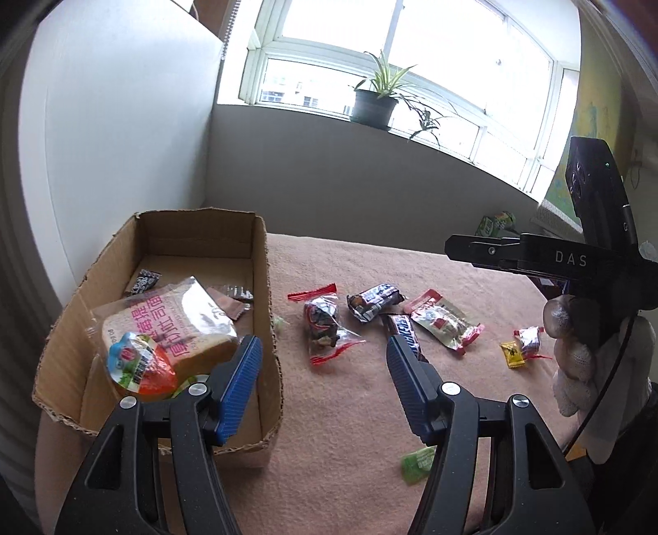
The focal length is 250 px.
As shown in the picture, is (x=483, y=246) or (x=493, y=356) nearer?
(x=483, y=246)

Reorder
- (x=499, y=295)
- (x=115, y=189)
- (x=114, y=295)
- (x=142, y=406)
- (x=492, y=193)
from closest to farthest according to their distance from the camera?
(x=142, y=406) < (x=114, y=295) < (x=115, y=189) < (x=499, y=295) < (x=492, y=193)

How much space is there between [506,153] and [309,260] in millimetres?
2171

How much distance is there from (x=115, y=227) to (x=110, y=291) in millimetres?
131

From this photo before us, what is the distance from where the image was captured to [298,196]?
796mm

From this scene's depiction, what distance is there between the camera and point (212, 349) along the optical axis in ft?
0.536

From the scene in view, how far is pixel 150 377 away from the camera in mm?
114

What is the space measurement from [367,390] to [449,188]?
0.895 m

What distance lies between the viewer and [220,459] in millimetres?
96

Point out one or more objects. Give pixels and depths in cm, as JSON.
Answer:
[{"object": "cardboard box", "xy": [266, 315], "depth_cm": 18.0}, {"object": "jelly cup", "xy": [140, 364], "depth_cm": 11.4}]

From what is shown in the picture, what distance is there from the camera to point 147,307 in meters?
0.161

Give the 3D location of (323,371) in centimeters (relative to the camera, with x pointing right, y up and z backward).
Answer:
(-0.1, -8.6, -20.9)

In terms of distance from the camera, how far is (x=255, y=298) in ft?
0.792

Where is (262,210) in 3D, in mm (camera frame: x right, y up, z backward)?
(-203, 207, -804)

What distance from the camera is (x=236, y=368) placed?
0.279 ft

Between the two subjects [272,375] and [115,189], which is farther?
[115,189]

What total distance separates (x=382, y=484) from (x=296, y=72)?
5.394 ft

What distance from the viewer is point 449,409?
0.065m
